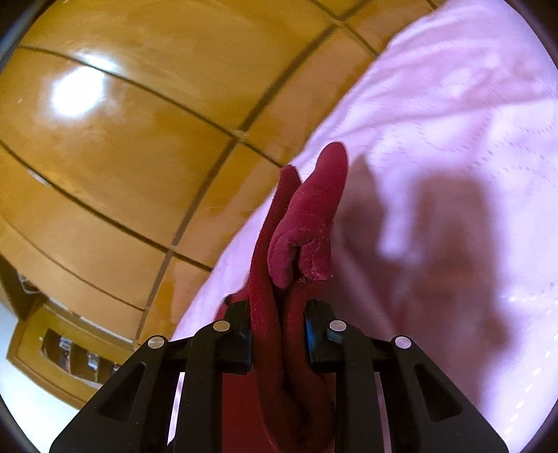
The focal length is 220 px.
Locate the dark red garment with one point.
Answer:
(307, 227)

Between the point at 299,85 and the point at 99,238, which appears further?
the point at 99,238

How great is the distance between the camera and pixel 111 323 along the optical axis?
2.610 feet

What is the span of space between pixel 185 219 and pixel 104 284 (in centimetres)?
51.5

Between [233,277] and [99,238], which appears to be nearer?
[233,277]

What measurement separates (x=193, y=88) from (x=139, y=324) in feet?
3.27

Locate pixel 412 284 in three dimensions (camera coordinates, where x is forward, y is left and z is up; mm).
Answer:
(135, -100, -39)

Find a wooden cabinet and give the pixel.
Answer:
(52, 355)

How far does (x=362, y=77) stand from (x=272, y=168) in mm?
307

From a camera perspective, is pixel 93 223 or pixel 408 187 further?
pixel 93 223

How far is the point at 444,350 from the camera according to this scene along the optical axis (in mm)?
91

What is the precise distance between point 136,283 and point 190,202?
0.41 meters

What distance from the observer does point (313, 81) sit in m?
0.39

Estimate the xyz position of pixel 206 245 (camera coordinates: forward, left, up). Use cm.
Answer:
(60.9, 20.6, -3.7)

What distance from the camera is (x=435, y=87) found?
0.593 feet

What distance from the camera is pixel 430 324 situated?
108mm

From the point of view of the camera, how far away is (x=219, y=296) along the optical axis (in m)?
0.46

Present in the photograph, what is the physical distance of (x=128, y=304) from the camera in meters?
0.72

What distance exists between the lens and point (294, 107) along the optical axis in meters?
0.42
